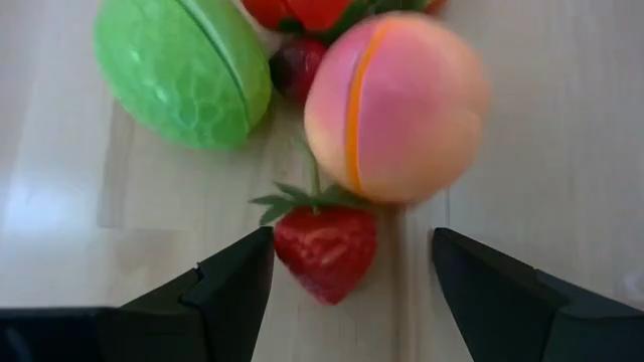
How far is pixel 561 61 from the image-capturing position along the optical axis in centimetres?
11.7

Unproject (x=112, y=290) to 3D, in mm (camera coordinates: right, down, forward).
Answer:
(-83, 41, 126)

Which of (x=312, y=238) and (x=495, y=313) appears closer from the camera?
(x=495, y=313)

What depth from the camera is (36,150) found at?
5.63 inches

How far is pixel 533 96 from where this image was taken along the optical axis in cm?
11.6

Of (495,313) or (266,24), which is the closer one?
(495,313)

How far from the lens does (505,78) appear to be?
11.8cm

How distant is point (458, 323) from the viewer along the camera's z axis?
0.091m

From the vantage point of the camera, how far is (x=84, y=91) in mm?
145

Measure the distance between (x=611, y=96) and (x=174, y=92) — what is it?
144 millimetres

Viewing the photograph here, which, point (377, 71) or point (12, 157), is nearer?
point (377, 71)

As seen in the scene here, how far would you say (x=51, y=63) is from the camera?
15.0 cm

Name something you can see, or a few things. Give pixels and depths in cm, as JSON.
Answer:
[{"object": "green fruit", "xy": [183, 68], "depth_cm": 9.2}, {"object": "little red strawberry", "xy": [324, 249], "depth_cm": 9.8}]

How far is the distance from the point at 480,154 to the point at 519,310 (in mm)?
63

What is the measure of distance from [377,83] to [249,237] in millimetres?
56

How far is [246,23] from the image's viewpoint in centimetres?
10.4

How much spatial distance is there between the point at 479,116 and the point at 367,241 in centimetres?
4.8

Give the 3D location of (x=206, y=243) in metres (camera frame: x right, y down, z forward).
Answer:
(-0.045, 0.023, 0.124)
